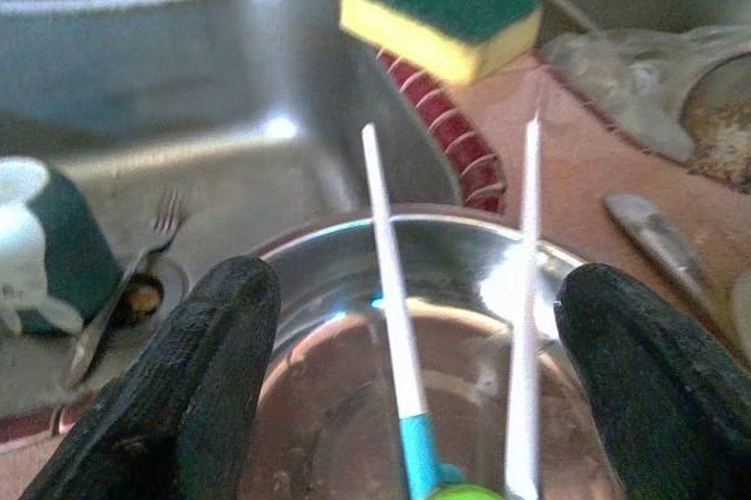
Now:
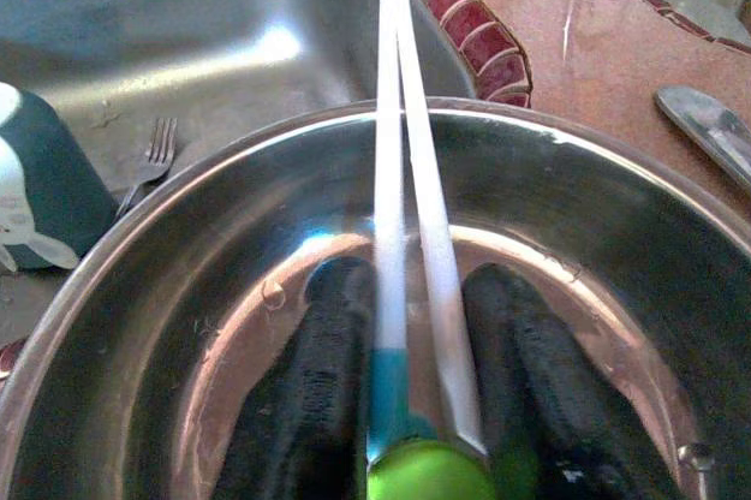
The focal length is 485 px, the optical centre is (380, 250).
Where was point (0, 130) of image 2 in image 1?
[30, 203]
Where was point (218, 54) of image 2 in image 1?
[222, 134]
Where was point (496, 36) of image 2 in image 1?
[475, 144]
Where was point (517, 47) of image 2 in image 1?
[492, 154]
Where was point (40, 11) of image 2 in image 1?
[67, 95]
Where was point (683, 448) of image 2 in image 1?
hidden
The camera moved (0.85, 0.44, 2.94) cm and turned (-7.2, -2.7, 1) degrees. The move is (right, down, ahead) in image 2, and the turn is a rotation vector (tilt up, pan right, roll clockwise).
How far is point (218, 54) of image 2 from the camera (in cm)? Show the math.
Same point in image 1: (222, 134)
Lens distortion: small
Without the rotation = (222, 134) rotated by (7.2, 2.7, -1) degrees = (239, 72)
Shift in x = 239 - 218 = 21 px
Pixels from centre = 239 - 380 = -141 px
Depth = (focal length * move right - pixels from centre * move ahead) / shift = (485 * 0.85 - (-141) * 2.94) / 21 = (412.25 - (-414.54)) / 21 = 826.79 / 21 = 39.4 cm
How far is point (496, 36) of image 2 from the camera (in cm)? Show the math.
Same point in image 1: (475, 144)
Lens distortion: small
Without the rotation = (475, 144) rotated by (7.2, 2.7, -1) degrees = (500, 74)
Shift in y = 74 - 36 = 38 px
Pixels from centre = 74 - 250 = -176 px
Depth = (focal length * move down - pixels from centre * move ahead) / shift = (485 * 0.44 - (-176) * 2.94) / 38 = (213.4 - (-517.44)) / 38 = 730.84 / 38 = 19.2 cm
